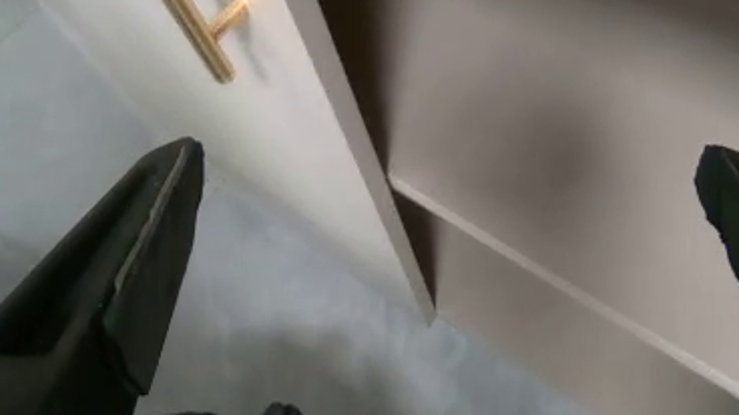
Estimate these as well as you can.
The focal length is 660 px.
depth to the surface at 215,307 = 913 mm
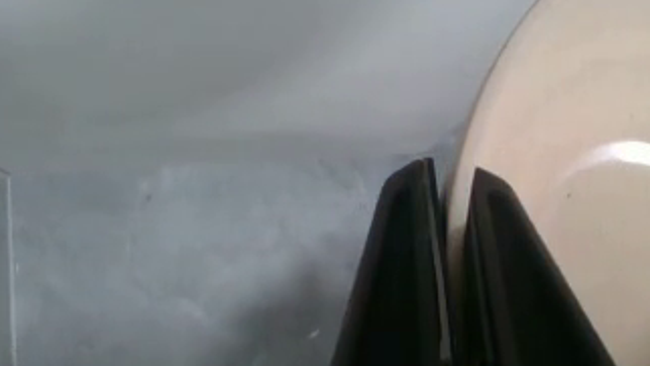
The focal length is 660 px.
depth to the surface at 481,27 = 369 mm
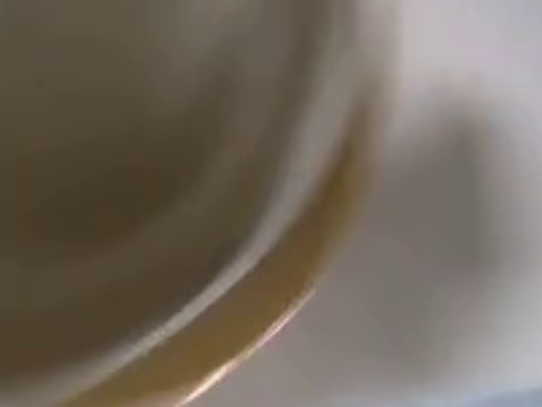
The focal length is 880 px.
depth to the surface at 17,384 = 214 mm
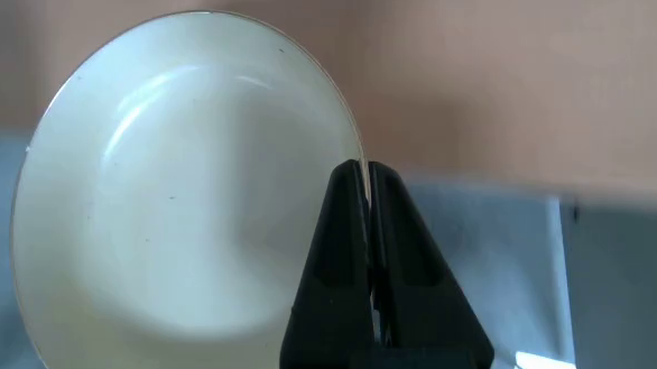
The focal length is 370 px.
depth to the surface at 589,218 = 528 mm
